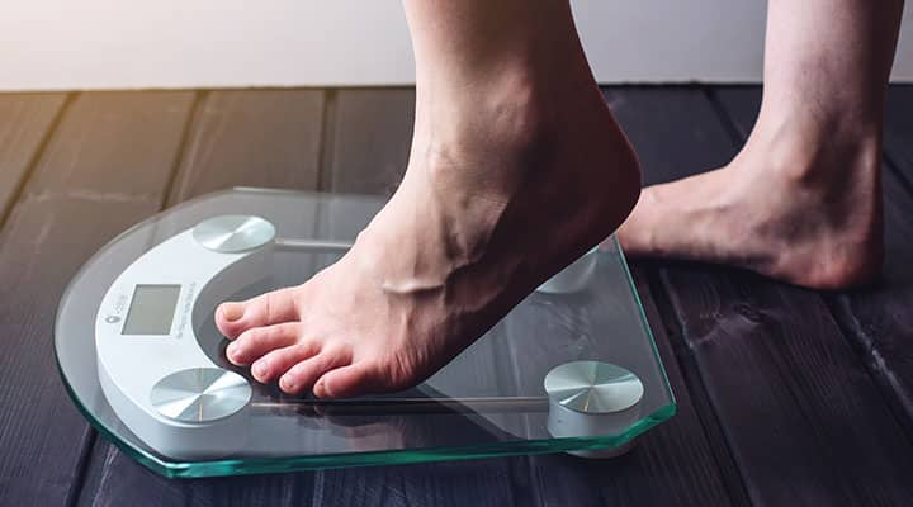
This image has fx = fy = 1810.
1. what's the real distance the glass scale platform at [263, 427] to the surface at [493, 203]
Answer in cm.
15.5 centimetres
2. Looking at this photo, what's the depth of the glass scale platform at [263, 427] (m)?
0.871 metres
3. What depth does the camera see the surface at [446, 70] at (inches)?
33.1 inches
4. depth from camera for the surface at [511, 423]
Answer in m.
0.881 metres
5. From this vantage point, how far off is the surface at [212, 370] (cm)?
89.1 centimetres
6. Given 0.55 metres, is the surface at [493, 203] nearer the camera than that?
no
